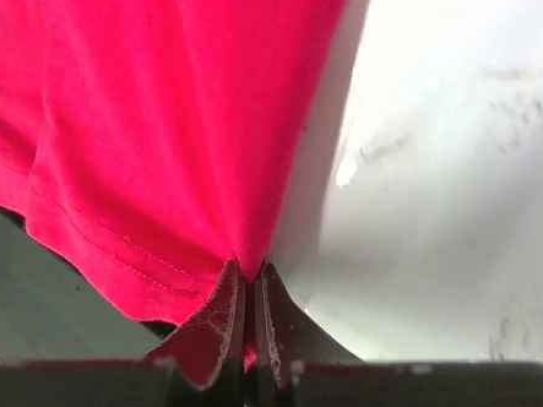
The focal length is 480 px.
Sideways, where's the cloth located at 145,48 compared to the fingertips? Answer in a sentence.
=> The lateral offset of the cloth located at 145,48 from the gripper fingertips is 3.0 centimetres to the left.
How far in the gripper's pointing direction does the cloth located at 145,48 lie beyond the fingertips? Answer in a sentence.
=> Only counting the approach direction, the cloth located at 145,48 is forward of the fingertip plane by 4.2 centimetres.
